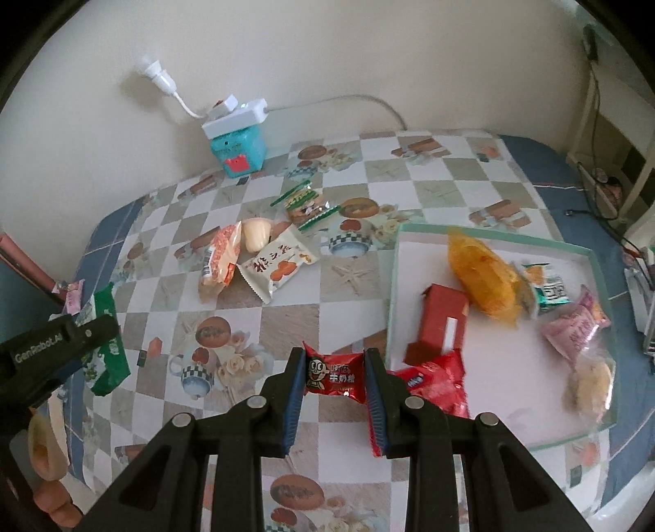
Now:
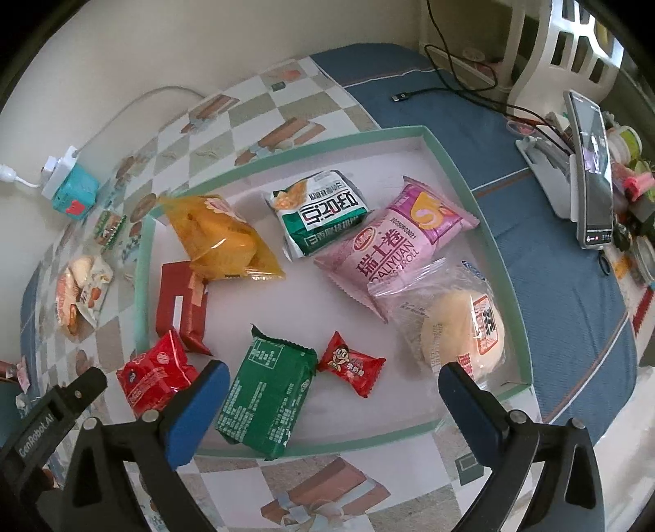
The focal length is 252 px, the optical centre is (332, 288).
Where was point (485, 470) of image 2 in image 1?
[579, 481]
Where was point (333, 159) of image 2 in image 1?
[544, 253]
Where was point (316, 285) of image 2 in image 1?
[533, 340]
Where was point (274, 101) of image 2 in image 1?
[485, 173]
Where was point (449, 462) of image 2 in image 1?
[568, 470]
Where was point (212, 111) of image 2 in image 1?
[425, 150]
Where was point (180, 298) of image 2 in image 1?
[454, 320]
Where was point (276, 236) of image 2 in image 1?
hidden
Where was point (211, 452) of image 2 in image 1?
hidden
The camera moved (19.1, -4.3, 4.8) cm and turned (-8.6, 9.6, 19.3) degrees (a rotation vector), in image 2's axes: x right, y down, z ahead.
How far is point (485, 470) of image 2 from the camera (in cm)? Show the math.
Same point in image 1: (579, 481)
Lens distortion: too large to triangulate
Depth by eye ≈ 12.8 cm
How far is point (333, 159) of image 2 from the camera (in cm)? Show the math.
Same point in image 1: (544, 253)
Lens distortion: too large to triangulate
Depth by eye ≈ 21.1 cm
